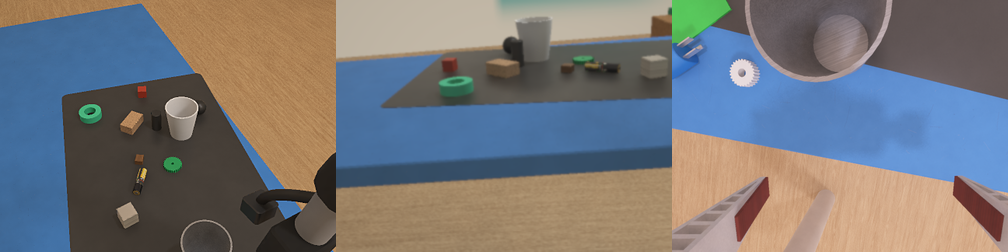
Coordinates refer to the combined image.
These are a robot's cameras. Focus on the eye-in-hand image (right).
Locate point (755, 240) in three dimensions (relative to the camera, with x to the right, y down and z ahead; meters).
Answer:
(-0.441, 0.594, 1.175)

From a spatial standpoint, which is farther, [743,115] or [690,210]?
[690,210]

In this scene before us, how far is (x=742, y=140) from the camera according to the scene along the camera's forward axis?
258 millimetres

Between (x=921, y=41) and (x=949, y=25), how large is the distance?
0.03 m

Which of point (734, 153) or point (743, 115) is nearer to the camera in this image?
point (743, 115)

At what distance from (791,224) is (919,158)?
1061 mm

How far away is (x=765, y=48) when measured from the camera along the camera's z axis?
141 millimetres

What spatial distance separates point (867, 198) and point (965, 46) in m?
0.94

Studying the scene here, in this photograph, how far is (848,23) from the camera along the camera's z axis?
219 mm

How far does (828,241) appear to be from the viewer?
3.646 ft

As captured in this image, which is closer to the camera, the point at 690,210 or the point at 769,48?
the point at 769,48

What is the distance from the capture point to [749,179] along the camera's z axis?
1.14 meters

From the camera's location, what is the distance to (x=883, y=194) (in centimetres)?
103.8

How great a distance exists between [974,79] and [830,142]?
0.15 m

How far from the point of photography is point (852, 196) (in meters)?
1.06

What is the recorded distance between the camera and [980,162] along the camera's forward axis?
8.69 inches

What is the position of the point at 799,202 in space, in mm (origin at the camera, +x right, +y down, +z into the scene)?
(-203, 378, 1110)
